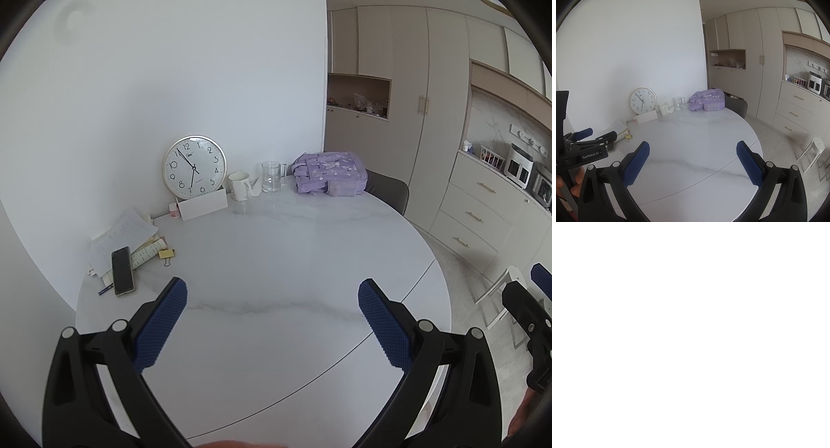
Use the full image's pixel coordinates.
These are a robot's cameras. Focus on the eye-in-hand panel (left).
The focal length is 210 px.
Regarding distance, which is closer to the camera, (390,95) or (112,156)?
(112,156)

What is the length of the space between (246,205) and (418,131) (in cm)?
178.4

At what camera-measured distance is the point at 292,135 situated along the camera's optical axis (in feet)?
3.240

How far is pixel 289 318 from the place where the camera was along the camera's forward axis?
1.529 ft

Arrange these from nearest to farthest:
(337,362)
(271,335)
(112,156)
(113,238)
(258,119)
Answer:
(337,362) → (271,335) → (112,156) → (113,238) → (258,119)

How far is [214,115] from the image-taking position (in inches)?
28.60

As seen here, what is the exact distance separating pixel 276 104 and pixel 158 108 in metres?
0.508

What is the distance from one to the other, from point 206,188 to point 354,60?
7.180ft

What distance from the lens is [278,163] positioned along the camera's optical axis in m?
0.894

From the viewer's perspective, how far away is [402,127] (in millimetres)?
1618

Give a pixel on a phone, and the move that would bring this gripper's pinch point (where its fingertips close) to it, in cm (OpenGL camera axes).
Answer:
(122,271), offset (-45.7, -10.9, -39.3)

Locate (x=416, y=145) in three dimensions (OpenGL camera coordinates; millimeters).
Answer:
(1375, 745, -1574)

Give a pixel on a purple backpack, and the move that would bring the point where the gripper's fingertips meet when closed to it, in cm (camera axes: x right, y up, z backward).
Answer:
[330, 174], offset (25.5, 25.4, -76.5)

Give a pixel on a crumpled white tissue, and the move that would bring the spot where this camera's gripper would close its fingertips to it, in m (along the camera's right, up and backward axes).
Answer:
[256, 186], offset (-0.068, 0.199, -0.786)

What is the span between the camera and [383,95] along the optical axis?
68.93 inches

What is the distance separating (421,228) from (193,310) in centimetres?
223.0

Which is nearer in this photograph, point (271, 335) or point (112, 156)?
point (271, 335)

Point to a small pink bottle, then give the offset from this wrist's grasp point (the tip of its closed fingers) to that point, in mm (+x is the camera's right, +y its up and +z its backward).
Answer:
(174, 210), offset (-381, 88, -640)

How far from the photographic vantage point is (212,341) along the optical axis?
414mm

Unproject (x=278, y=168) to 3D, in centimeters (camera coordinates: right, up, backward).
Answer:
(3.0, 24.1, -89.3)

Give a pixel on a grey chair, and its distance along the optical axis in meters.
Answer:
(390,191), 0.868 meters

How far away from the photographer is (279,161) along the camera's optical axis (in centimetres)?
102.2

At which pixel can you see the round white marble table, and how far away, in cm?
(293,248), 65.5 cm
